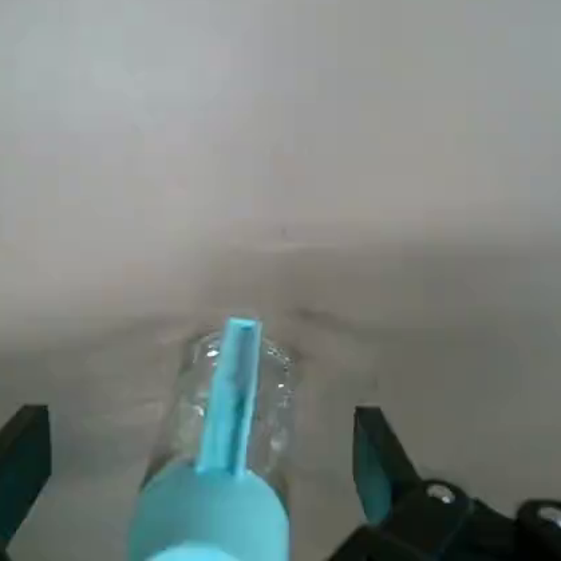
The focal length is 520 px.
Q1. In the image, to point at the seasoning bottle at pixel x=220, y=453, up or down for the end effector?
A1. Down

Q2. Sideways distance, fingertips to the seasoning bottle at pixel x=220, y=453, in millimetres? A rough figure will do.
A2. Right 2 mm

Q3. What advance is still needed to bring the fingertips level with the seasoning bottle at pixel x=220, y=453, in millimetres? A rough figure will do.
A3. 58 mm

